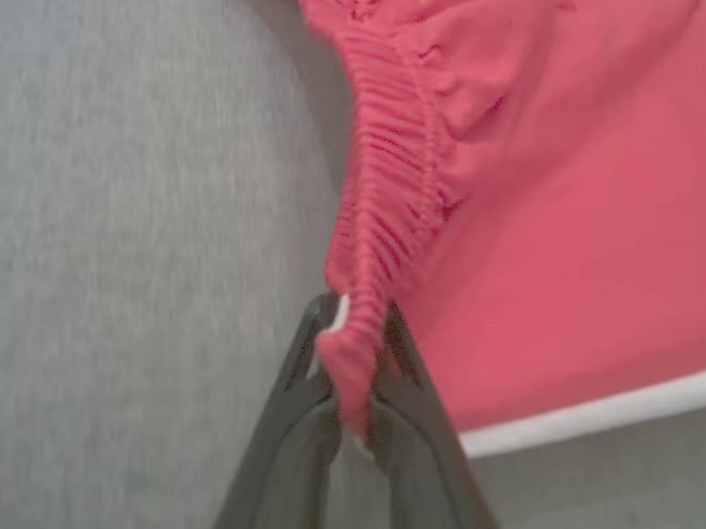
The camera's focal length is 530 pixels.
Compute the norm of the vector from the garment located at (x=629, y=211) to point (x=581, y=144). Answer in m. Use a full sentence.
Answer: Taking depth into account, the garment located at (x=629, y=211) and point (x=581, y=144) are 0.026m apart.
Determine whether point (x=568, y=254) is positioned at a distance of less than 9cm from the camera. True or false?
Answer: false
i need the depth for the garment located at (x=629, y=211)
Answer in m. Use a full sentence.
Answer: In this image, the depth of the garment located at (x=629, y=211) is roughly 0.160m.
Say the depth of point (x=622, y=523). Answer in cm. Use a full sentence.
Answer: Measured from the camera, point (x=622, y=523) is 11.8cm away.
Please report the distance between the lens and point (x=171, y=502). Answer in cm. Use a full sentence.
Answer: From the viewpoint of this photo, point (x=171, y=502) is 10.0cm away.
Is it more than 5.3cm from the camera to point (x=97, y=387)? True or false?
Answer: true
